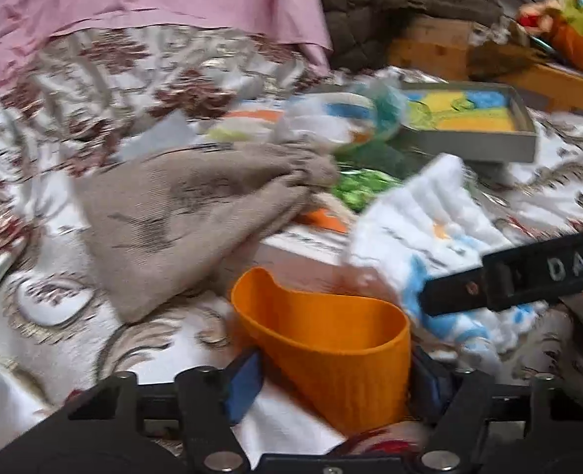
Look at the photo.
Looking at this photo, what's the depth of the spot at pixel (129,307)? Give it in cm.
15.8 cm.
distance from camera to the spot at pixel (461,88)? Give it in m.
0.534 m.
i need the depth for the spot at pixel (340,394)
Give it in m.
0.115 m.
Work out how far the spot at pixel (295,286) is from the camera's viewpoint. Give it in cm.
19.2 cm.
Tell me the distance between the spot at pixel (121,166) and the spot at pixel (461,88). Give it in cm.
55.2 cm.
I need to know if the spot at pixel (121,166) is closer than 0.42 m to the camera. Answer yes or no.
Yes.
